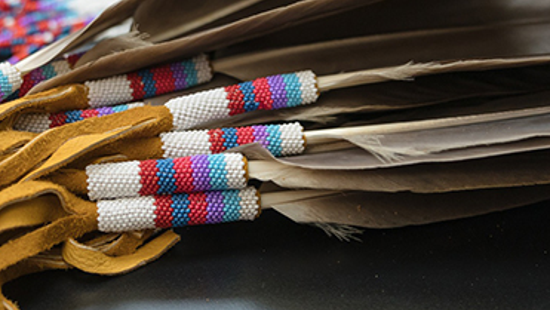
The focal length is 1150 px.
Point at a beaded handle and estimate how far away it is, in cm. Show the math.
Position in the image: (177, 209)
Edge pixels: (98, 217), (258, 203)
Apparent size = √((258 − 98)² + (217 − 203)²) = 161 px
Actual size ≈ 5.9 cm
Distance = focal length × actual size ÷ apparent size = 1150 × 5.9 ÷ 161 = 42.1 cm
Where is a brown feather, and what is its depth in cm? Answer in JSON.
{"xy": [481, 27], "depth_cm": 48.2}
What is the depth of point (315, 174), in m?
0.428
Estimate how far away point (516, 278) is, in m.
0.417
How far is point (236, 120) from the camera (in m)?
0.451
